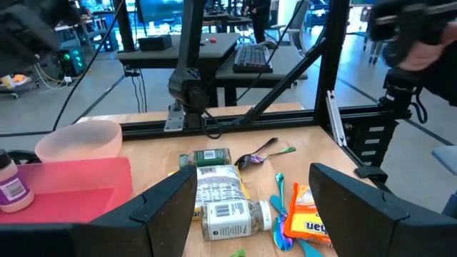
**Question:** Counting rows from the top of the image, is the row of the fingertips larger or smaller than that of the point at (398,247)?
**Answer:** Smaller

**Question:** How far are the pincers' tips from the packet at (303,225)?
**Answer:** About 27.9 centimetres

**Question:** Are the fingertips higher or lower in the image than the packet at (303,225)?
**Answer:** Higher

